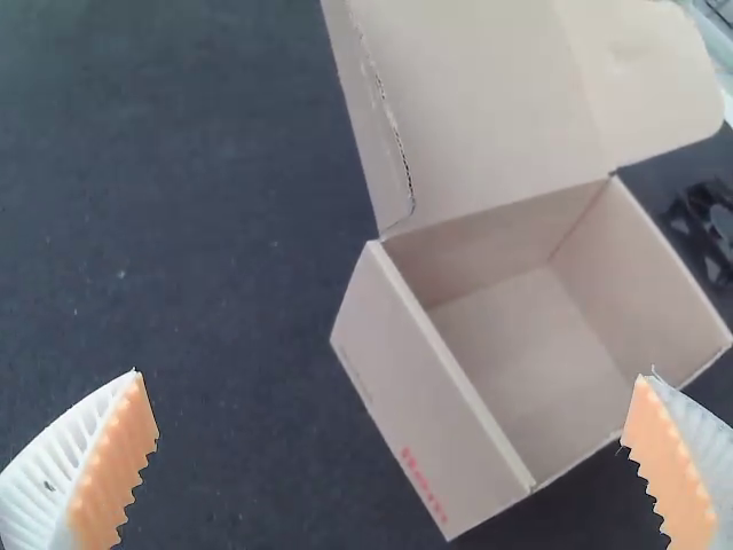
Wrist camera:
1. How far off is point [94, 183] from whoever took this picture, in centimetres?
35.1 centimetres
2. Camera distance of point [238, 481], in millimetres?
281 millimetres
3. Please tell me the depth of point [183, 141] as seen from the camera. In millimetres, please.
391 millimetres
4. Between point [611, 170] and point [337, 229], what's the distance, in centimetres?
17.1 centimetres
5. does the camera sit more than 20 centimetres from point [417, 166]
yes
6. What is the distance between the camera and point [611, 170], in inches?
13.8 inches
